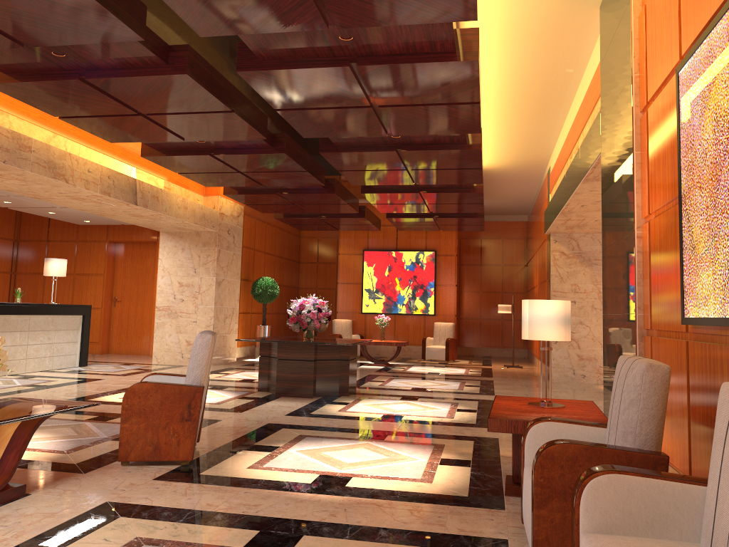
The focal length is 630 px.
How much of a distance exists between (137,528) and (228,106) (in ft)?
15.0

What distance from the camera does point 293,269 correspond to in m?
19.2

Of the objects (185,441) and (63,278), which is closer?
(185,441)

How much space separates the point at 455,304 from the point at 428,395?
25.7 feet

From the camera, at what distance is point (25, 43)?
523cm

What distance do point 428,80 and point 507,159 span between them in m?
6.75

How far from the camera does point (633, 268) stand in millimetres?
4617

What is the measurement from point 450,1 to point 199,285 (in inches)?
389

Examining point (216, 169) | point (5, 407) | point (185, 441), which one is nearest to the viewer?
point (5, 407)

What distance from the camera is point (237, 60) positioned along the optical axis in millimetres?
5719

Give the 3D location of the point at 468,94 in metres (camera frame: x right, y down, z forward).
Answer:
(1.00, -1.49, 6.12)

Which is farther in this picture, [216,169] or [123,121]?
[216,169]

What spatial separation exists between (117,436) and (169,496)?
1.98 meters

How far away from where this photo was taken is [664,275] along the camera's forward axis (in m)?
4.01

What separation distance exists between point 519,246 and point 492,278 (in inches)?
48.6

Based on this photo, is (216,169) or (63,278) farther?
(63,278)

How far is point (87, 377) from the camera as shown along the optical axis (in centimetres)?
1009

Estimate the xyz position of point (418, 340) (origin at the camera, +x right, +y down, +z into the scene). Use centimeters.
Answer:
(142, 245, 1671)

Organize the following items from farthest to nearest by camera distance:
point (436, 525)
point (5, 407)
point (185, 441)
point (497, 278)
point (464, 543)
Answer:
point (497, 278) → point (185, 441) → point (5, 407) → point (436, 525) → point (464, 543)

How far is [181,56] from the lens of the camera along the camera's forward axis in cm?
583

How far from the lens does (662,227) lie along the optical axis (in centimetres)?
407

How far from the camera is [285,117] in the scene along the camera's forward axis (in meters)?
7.00

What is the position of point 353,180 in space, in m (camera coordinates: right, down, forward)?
(-0.18, -1.10, 10.24)
